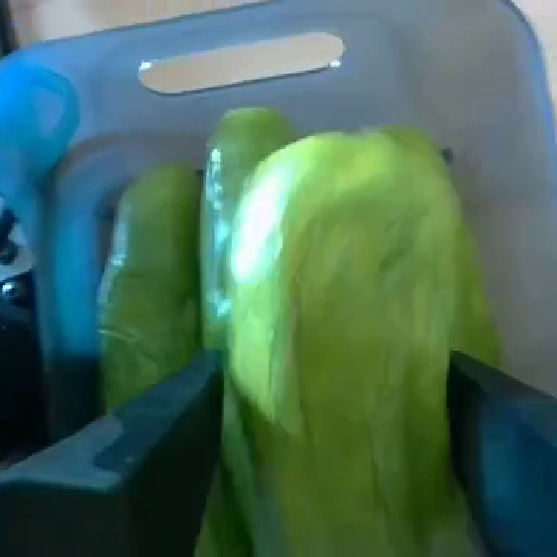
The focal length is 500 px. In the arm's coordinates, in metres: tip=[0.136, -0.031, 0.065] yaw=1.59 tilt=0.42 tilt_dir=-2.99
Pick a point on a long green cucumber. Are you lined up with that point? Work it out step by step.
Long green cucumber: pixel (342, 279)
Where the gripper would land: (330, 371)
Gap right in the image ≈ 0.002 m
Gap up in the image ≈ 0.018 m
Image right, in the arm's axes = (cos(yaw), sin(yaw)) = (cos(1.59), sin(1.59)) = (-0.019, 1.000)
Image up, in the arm's axes = (-sin(yaw), cos(yaw)) = (-1.000, -0.019)
Move = gap right × image right + gap up × image up = 0.002 × (-0.019, 1.000) + 0.018 × (-1.000, -0.019) = (-0.018, 0.002) m
New position = tip + move = (0.136, -0.031) + (-0.018, 0.002) = (0.118, -0.029) m
Length of the move = √((-0.018)² + 0.002²) = 0.018 m
Lined up (within 0.02 m)? 0.018 < 0.02, so yes
